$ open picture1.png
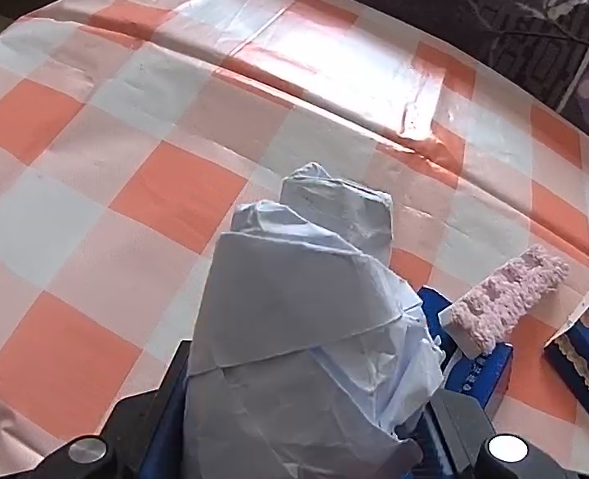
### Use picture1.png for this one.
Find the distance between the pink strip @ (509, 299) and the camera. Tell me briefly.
I'd estimate 9.1 inches.

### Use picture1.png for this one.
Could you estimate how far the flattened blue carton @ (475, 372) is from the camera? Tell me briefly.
It's 8.1 inches away.

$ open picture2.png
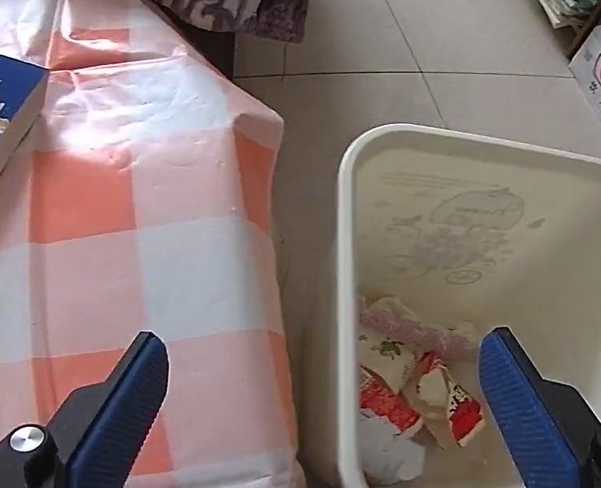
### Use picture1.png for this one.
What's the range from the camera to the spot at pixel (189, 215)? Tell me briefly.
The depth is 10.1 inches.

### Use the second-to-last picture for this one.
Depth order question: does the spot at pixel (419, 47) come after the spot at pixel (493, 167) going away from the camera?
yes

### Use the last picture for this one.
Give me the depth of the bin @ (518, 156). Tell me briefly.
Maybe 11.1 inches.

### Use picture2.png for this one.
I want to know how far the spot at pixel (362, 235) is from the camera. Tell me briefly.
Approximately 14.3 inches.

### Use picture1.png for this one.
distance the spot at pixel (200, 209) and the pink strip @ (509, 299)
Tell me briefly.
6.5 inches

